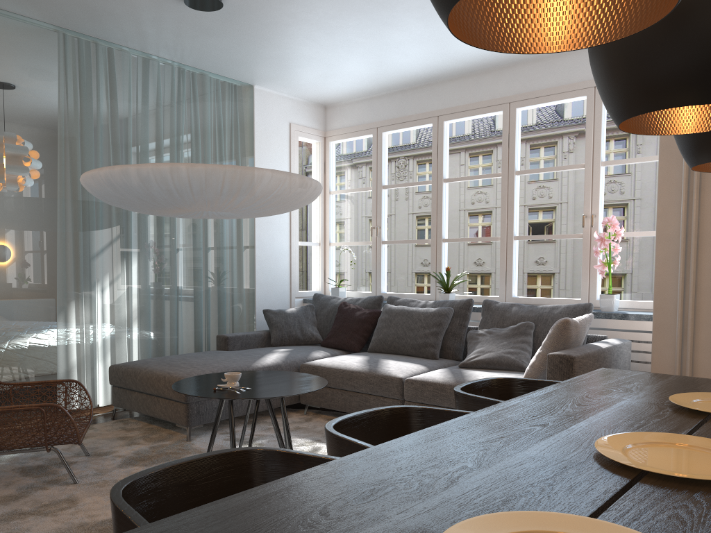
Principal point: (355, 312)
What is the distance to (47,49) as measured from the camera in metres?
4.23

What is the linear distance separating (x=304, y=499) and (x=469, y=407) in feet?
3.64

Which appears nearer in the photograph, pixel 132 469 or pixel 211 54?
pixel 132 469

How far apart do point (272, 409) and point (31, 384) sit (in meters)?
1.47

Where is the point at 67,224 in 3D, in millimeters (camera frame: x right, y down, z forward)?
(-2063, -630, 4390)

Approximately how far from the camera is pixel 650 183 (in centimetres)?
5337

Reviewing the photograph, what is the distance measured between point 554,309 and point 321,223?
2884 mm

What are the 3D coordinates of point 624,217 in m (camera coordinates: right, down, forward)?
(24.04, -8.50, 54.86)

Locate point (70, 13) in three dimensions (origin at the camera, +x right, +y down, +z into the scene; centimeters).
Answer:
(-189, -198, 407)

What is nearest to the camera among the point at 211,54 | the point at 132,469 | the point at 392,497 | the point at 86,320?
the point at 392,497

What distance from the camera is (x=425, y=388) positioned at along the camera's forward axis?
3.86 metres

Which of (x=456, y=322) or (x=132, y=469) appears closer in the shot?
(x=132, y=469)

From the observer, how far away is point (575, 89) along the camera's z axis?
4.67 m

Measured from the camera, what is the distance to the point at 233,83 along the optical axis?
5447 mm

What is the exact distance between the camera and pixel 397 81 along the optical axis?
18.0 ft

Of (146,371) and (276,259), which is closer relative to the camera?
(146,371)

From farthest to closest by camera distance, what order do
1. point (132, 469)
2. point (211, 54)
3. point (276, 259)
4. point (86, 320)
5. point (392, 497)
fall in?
point (276, 259) → point (211, 54) → point (86, 320) → point (132, 469) → point (392, 497)

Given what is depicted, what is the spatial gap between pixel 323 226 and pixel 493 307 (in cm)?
245

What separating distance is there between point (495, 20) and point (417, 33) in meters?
3.81

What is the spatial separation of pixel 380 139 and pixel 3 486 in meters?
4.29

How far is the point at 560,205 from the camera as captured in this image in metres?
58.5

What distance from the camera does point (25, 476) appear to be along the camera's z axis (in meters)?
3.23

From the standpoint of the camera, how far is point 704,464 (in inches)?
52.0
